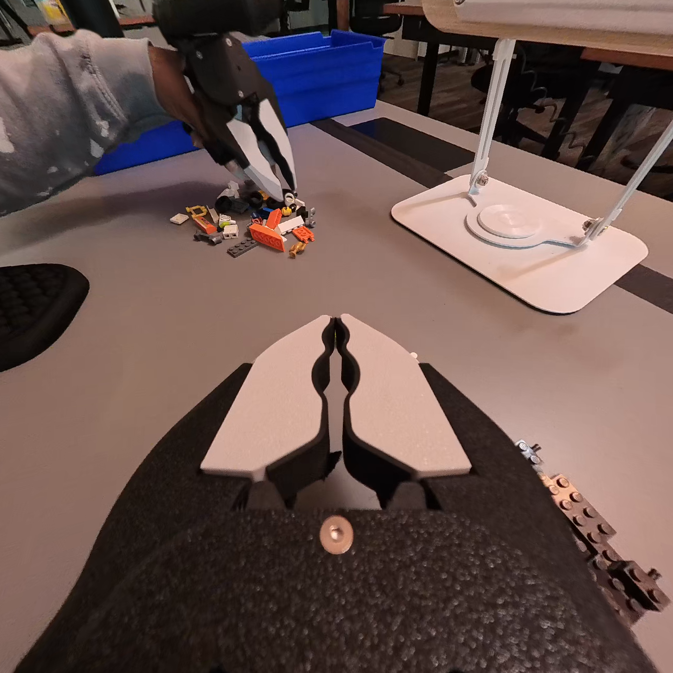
> Depth ordering question: the spot at pixel (563, 250) in front of the spot at pixel (588, 640) relative to the camera?
1) No
2) Yes
1
> Which one is farther, camera-wise: the spot at pixel (451, 16) or the spot at pixel (539, 374)?
1) the spot at pixel (451, 16)
2) the spot at pixel (539, 374)
1
> From the camera's point of view, is the spot at pixel (335, 71) more than 36 centimetres away?
1) No
2) Yes
2
